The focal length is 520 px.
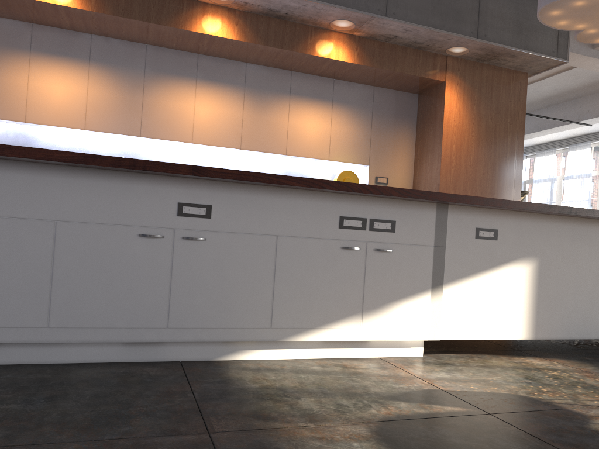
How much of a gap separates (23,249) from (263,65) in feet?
11.9

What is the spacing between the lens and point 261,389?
7.17ft

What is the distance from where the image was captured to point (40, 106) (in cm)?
466

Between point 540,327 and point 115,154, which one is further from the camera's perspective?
point 115,154

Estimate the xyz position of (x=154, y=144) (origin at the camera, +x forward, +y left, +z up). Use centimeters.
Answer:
(523, 169, 93)

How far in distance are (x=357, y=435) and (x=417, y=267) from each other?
4.65 feet

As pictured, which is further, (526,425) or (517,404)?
(517,404)

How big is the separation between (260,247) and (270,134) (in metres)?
2.97

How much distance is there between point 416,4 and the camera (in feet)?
15.8

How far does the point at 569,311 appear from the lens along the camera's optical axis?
339cm

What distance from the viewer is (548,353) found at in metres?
3.42

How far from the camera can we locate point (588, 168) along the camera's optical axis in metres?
13.7

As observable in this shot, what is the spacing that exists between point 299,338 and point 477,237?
4.09ft

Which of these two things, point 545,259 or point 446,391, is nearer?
point 446,391

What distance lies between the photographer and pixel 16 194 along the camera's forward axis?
89.8 inches

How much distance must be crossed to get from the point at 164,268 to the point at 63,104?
10.0 ft

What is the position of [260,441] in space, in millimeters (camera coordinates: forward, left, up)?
(1624, 192, -646)

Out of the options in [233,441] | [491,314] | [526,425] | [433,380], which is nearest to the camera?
[233,441]

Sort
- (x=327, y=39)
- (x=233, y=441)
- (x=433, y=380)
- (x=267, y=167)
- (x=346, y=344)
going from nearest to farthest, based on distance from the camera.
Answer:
(x=233, y=441)
(x=433, y=380)
(x=346, y=344)
(x=327, y=39)
(x=267, y=167)

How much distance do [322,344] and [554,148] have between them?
1402 centimetres

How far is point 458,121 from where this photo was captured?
5.56m

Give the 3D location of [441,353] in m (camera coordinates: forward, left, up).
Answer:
(3.21, -0.75, -0.73)

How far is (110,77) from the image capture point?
487 centimetres
